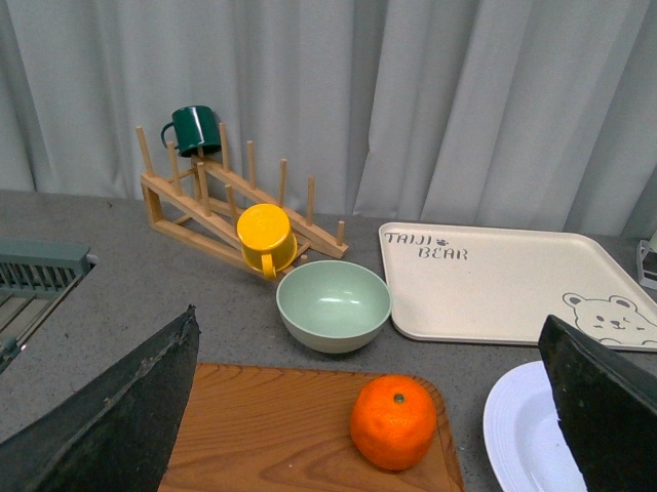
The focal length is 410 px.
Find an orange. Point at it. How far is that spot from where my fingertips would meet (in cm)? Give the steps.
Where the fingertips would meet: pixel (369, 326), depth ≈ 10.2 cm
Orange: pixel (392, 420), depth ≈ 32.8 cm
Ahead = object depth - fingertip depth = 32.8 - 10.2 = 22.6 cm
Right of the fingertips ≈ 4.2 cm
Down from the fingertips ≈ 11.7 cm
Distance = √(ahead² + right² + down²) = √(22.6² + 4.2² + 11.7²) = 25.8 cm
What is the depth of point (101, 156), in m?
0.730
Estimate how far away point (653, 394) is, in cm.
7.1
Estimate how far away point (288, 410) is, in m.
0.401
